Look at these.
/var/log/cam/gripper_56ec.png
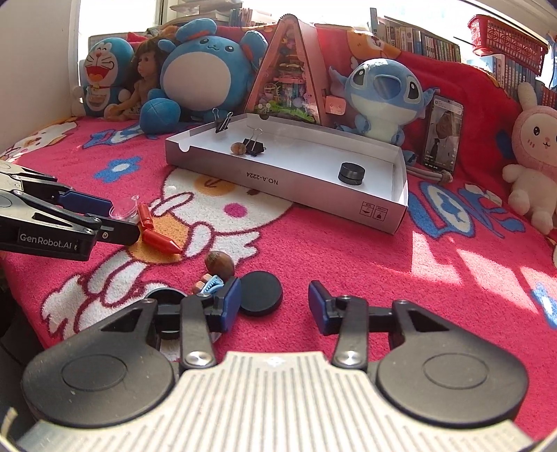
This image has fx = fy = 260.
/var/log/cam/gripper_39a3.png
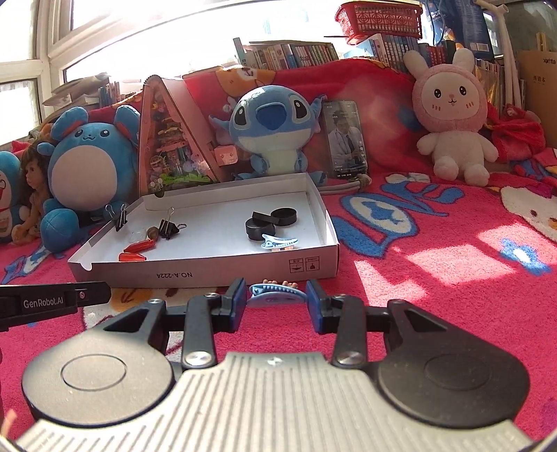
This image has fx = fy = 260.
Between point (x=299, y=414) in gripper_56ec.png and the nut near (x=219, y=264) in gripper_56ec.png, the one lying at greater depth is the nut near (x=219, y=264) in gripper_56ec.png.
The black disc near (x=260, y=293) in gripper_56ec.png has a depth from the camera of 17.1 cm.
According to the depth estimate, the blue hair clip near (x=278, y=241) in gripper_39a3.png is 27.4 cm from the camera.
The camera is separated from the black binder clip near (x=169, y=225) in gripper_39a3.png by 33.3 cm.
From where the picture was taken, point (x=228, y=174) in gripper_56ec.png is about 29.2 cm away.
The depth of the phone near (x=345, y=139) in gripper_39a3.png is 47.7 cm.
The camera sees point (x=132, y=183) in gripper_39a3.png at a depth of 44.1 cm.
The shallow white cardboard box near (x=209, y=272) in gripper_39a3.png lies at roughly 22.6 cm from the camera.
